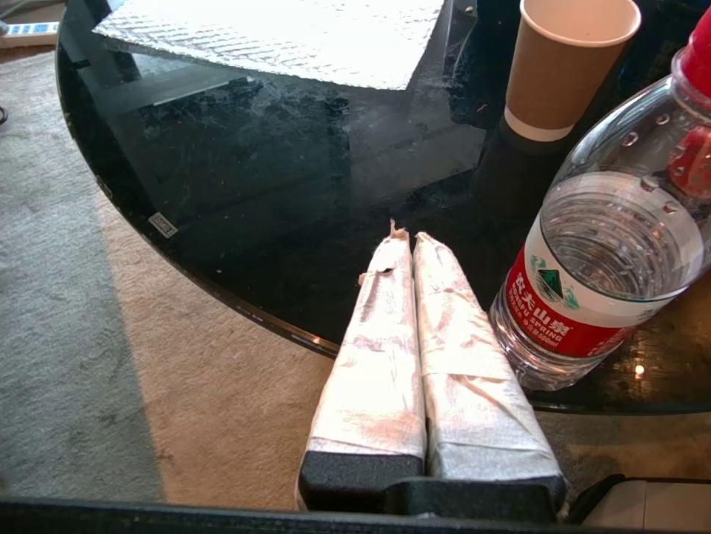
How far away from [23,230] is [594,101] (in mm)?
966

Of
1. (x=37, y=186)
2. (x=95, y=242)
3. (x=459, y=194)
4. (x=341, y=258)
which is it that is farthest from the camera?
(x=37, y=186)

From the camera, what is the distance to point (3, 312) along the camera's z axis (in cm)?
81.4

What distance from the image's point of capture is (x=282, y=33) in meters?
0.464

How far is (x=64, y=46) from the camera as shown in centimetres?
46.3

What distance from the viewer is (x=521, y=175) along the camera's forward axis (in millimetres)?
371

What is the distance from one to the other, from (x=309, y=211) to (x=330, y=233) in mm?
26

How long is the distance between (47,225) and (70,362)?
0.969 feet

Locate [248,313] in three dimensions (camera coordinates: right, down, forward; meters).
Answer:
(-0.070, 0.031, 0.316)

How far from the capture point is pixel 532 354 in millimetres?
240

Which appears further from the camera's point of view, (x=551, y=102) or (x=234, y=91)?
(x=234, y=91)

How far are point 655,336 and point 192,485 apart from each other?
61.5 centimetres

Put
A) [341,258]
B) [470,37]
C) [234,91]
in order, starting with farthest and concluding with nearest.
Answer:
1. [470,37]
2. [234,91]
3. [341,258]

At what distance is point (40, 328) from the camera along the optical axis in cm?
79.8

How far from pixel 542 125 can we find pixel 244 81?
0.258m

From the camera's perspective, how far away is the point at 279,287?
322mm

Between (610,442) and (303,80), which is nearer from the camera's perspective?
(303,80)

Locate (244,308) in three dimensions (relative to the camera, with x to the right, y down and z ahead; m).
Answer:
(-0.074, 0.028, 0.317)

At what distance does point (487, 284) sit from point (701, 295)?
14.4 cm

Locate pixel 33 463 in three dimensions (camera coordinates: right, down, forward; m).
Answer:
(-0.463, 0.284, 0.688)

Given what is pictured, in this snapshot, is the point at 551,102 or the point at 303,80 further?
the point at 303,80

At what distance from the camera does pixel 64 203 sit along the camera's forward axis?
36.73 inches

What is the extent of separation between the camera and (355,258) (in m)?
0.332
